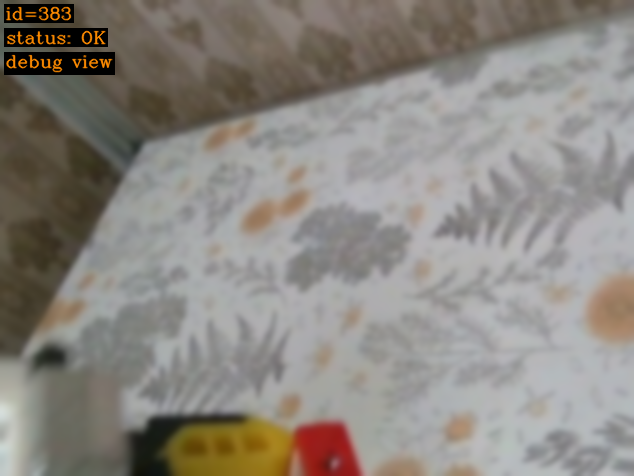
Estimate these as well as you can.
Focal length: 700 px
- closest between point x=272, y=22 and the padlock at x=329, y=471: The padlock at x=329, y=471.
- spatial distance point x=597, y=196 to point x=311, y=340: 23.0 cm.
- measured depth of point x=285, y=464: 27.3 cm.
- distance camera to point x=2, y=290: 84.7 cm.
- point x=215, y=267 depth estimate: 65.5 cm.
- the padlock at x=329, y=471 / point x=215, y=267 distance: 42.1 cm.
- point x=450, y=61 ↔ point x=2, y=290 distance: 57.2 cm.
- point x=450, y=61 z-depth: 64.8 cm.
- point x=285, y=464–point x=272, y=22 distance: 55.5 cm.
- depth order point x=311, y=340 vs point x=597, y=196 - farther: Point x=311, y=340.
